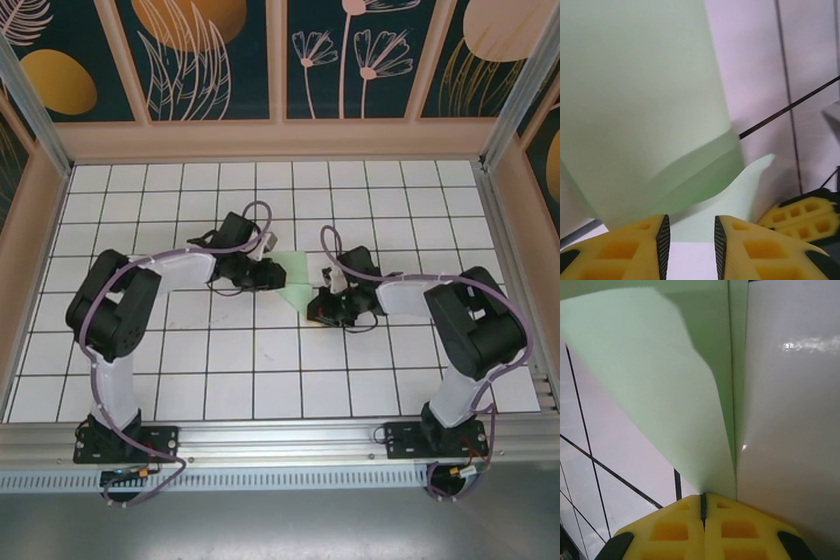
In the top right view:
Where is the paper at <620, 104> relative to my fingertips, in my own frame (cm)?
You'd move 3.2 centimetres left, 4.1 centimetres up and 3.1 centimetres forward.

